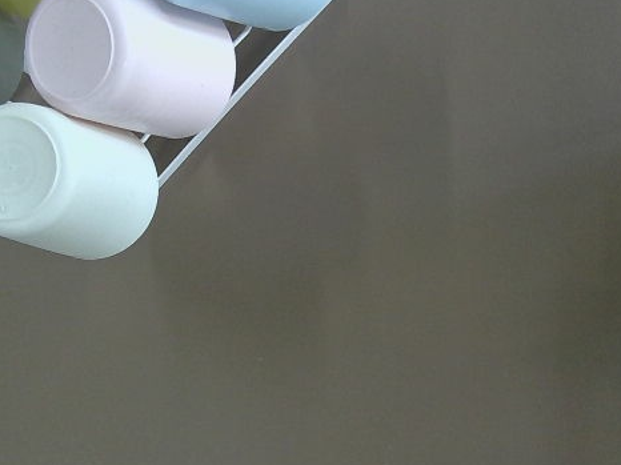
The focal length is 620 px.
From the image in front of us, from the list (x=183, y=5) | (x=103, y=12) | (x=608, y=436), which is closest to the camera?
(x=103, y=12)

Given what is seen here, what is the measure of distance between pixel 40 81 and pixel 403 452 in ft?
1.007

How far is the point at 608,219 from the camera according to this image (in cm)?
40.1

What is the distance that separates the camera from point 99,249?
1.016ft

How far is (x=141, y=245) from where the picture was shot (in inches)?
16.38

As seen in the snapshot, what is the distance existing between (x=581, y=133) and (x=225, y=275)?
24.6 cm

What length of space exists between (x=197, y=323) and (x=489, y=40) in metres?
0.266

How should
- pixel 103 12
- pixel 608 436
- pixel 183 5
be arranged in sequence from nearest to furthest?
1. pixel 103 12
2. pixel 183 5
3. pixel 608 436

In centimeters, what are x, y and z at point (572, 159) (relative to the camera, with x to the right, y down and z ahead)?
(16.6, -4.7, 40.2)

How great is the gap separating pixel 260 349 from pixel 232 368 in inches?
0.89

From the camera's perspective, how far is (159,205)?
416mm

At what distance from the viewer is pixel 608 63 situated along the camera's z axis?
1.319ft

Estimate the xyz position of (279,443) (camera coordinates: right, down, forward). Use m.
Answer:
(-0.021, 0.138, 0.409)

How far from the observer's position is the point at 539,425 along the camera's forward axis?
40.1cm

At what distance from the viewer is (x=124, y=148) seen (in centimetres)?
30.3

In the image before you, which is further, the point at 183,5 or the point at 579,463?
the point at 579,463

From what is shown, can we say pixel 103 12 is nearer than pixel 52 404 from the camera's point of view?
Yes

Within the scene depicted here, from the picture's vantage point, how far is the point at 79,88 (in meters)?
0.262

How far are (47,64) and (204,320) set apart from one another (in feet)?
0.669

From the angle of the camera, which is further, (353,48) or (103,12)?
(353,48)

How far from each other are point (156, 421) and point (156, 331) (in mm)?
61

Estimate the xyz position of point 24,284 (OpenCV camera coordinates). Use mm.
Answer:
(-198, 36, 420)

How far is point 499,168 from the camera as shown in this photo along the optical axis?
1.327ft
